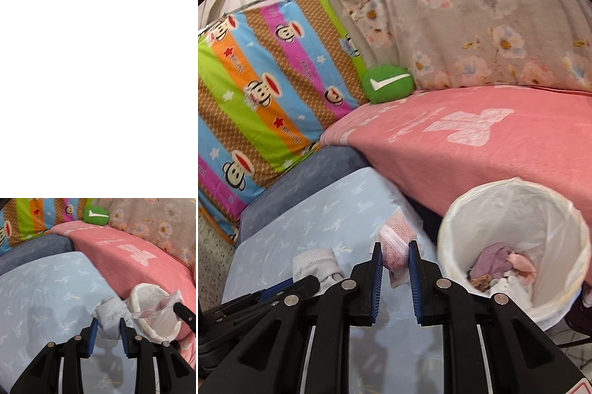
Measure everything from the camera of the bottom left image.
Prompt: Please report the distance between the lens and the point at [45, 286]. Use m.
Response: About 0.287 meters.

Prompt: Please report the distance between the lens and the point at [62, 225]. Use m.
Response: About 0.703 meters.

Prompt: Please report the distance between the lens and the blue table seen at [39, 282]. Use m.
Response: About 0.292 meters.

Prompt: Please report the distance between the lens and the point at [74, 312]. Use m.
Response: About 0.246 meters.

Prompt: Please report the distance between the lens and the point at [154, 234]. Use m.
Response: About 0.659 meters.

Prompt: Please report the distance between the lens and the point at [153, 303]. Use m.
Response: About 0.398 meters.

